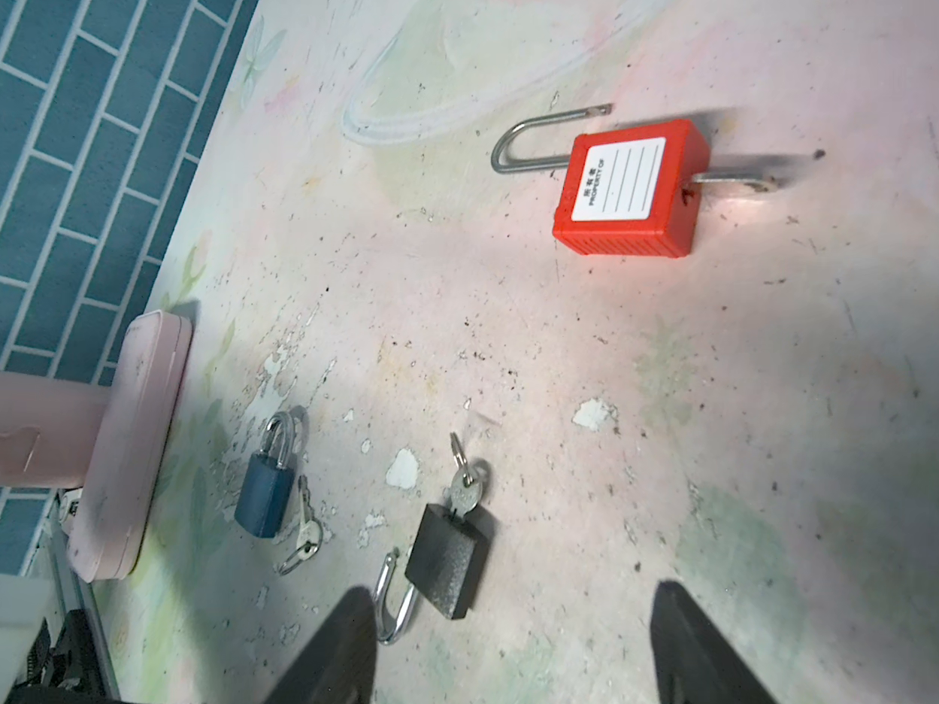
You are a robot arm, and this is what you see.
For this image, determine the depth of the red padlock at (631, 192).
Answer:
about 17.0 cm
To point directly at the red padlock at (631, 192), which way does the arm need to shift in the wrist camera view, upward or downward?
Answer:
up
hmm, the red padlock at (631, 192)... left of my hand or right?
Answer:
right
